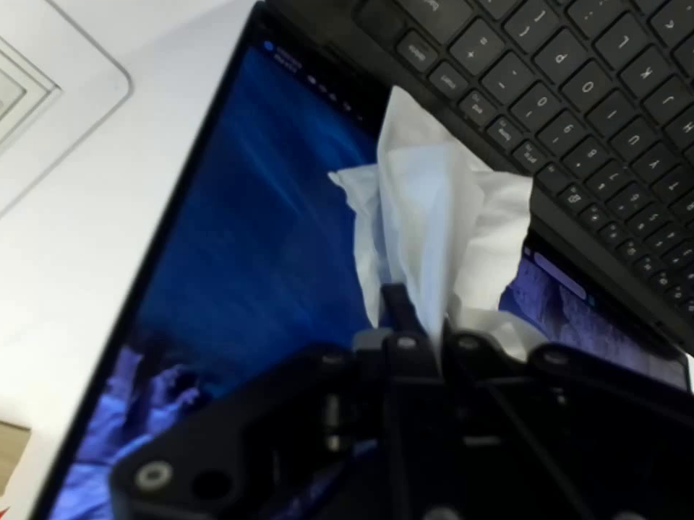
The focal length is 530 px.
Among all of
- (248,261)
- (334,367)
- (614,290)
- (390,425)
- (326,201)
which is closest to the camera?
(390,425)

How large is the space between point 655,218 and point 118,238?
255mm

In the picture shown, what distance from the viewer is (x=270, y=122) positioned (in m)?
0.183

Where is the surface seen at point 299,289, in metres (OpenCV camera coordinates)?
(-0.016, 0.010, 0.181)

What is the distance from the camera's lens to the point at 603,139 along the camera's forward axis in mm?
235

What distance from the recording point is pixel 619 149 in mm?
238

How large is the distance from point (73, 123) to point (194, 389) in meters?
0.124

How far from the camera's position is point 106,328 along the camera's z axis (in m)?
0.276

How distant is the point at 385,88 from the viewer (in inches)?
8.13

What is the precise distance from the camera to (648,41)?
21.0 cm

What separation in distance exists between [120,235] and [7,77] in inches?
3.12

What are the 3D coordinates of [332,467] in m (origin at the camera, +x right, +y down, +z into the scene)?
(-0.003, 0.047, 0.120)

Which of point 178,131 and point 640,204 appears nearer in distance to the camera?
point 178,131

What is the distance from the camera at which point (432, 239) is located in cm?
15.8

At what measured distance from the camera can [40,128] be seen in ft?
0.665

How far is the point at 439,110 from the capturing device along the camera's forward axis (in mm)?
215

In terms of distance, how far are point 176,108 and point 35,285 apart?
0.392ft

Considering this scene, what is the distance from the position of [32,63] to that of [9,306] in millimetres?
129

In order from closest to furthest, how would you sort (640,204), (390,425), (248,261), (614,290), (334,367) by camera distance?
(390,425)
(334,367)
(248,261)
(640,204)
(614,290)

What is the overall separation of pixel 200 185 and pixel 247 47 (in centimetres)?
5.4

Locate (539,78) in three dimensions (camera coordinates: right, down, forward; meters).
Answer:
(0.074, -0.071, 0.213)

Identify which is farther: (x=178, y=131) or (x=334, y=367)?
(x=178, y=131)

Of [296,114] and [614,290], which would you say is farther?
[614,290]
